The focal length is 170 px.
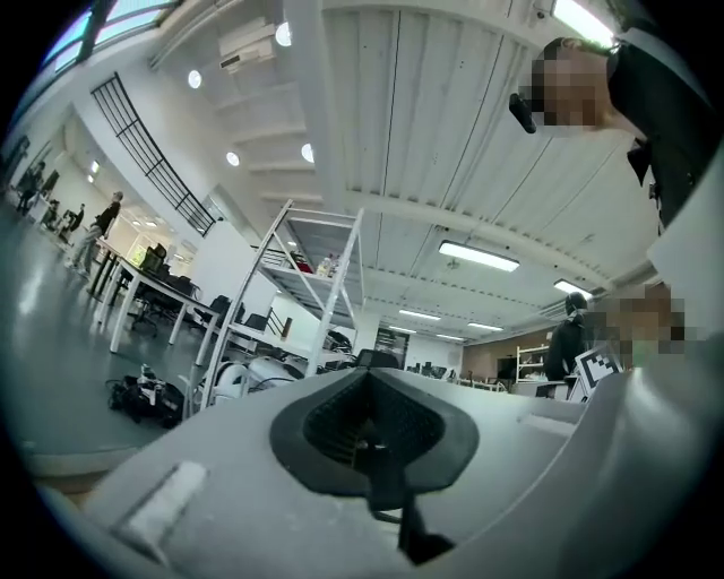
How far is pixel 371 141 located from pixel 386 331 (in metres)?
6.524

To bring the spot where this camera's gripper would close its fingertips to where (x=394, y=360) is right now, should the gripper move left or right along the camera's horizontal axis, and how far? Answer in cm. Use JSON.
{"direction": "right", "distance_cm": 20.8}

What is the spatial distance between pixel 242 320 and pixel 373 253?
11.704 ft

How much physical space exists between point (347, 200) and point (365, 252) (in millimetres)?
1369

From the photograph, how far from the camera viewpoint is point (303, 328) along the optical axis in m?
5.724

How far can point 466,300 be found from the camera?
3966 millimetres

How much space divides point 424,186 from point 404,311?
162.66 inches

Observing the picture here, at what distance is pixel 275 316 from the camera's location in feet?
17.634

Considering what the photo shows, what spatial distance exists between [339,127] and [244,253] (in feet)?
18.333

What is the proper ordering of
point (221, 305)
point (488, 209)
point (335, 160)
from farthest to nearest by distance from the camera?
point (221, 305) → point (488, 209) → point (335, 160)

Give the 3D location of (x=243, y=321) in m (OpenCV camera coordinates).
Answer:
(-3.006, 0.957, 3.660)

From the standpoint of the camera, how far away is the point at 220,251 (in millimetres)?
4886

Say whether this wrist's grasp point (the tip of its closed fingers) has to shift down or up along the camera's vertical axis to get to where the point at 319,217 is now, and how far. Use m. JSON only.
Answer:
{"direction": "up", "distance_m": 0.532}

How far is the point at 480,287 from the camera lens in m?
3.360

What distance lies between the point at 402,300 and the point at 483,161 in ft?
13.467

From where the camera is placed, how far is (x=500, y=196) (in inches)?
60.38

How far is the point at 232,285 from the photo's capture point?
14.884ft

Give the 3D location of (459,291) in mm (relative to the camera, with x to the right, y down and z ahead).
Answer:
(2190, 185, 3654)

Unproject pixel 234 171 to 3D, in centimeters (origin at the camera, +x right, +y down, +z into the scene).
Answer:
(-525.2, -452.0, 513.9)

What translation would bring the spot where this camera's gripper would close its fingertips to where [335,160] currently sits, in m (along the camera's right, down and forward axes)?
(-0.310, -1.307, 1.391)

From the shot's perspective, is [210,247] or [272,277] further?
[210,247]

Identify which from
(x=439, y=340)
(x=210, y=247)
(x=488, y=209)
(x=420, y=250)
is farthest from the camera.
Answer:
(x=439, y=340)

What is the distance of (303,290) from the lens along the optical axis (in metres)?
1.314

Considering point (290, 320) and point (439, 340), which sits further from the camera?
point (439, 340)

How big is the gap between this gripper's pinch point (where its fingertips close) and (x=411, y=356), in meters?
7.263

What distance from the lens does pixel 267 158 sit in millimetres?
4796
